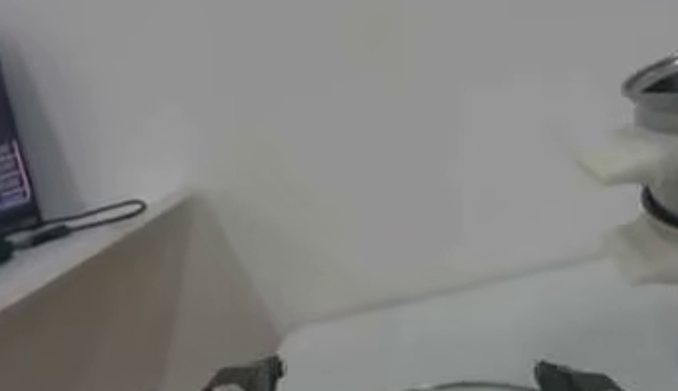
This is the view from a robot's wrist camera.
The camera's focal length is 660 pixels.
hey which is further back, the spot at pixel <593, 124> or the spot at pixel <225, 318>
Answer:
I think the spot at pixel <225, 318>.
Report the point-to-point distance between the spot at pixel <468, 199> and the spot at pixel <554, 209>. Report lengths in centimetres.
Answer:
Somewhere around 9.4 centimeters.
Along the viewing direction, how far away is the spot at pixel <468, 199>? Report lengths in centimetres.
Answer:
I'd estimate 72.6 centimeters.
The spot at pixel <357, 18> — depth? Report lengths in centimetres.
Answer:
Maybe 73.3 centimeters.
